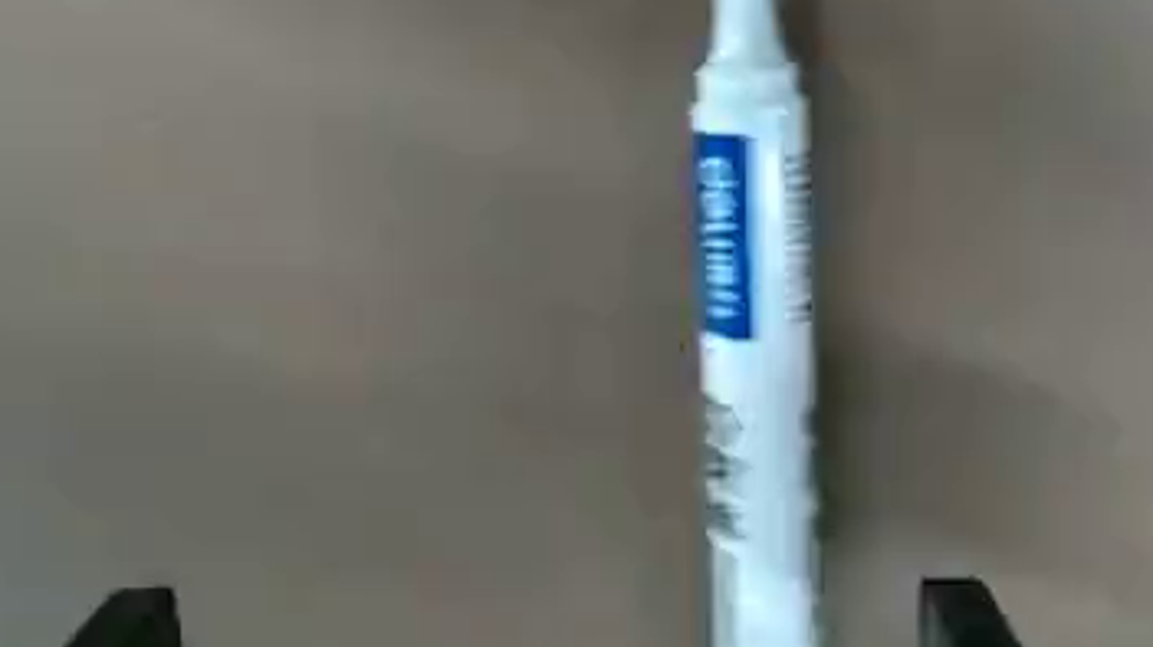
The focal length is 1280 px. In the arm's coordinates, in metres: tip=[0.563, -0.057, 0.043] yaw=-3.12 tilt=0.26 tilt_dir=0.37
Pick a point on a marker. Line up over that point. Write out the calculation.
Marker: pixel (753, 376)
Spot straight below the gripper: (638, 456)
Offset right in the image ~ 0.019 m
Offset up in the image ~ 0.019 m
Image right, in the arm's axes = (cos(yaw), sin(yaw)) = (cos(-3.12), sin(-3.12)) = (-1.000, -0.022)
Image up, in the arm's axes = (-sin(yaw), cos(yaw)) = (0.022, -1.000)
Move = offset right * image right + offset up * image up = 0.019 * (-1.000, -0.022) + 0.019 * (0.022, -1.000) = (-0.019, -0.019) m
Target = tip + move = (0.563, -0.057) + (-0.019, -0.019) = (0.544, -0.076) m
Length of the move = sqrt((-0.019)**2 + (-0.019)**2) = 0.027 m
Already lined up (within 0.02 m)? 0.027 >= 0.02, so no
